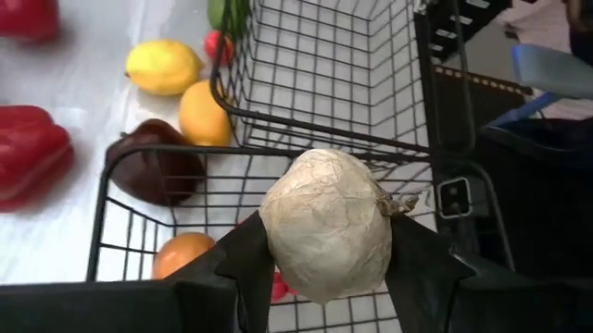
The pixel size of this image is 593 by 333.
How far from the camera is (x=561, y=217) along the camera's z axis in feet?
1.936

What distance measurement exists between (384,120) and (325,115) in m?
0.082

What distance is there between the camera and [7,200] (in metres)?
0.224

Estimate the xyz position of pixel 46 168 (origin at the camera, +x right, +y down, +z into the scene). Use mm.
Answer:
(-206, -1, 242)

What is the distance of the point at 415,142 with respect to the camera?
39.5 centimetres

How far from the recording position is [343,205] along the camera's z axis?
3.44 inches

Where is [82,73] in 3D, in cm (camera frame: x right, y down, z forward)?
(-22.5, -9.9, 30.6)

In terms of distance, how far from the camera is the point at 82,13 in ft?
1.064

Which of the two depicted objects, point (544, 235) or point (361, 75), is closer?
point (361, 75)

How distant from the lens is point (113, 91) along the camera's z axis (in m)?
0.310

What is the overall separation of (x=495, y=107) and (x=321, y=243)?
138.6 centimetres

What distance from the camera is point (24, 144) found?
22.3cm

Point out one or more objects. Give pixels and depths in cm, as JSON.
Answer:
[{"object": "white garlic", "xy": [326, 222], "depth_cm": 8.5}]

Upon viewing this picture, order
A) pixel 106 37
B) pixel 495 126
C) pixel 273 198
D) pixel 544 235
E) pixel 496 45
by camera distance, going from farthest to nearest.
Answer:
pixel 496 45, pixel 495 126, pixel 544 235, pixel 106 37, pixel 273 198

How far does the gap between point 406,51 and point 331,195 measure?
0.431 meters

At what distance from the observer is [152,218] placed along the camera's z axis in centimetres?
26.7

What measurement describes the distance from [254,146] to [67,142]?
17.0 cm

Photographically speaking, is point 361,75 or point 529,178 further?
point 529,178
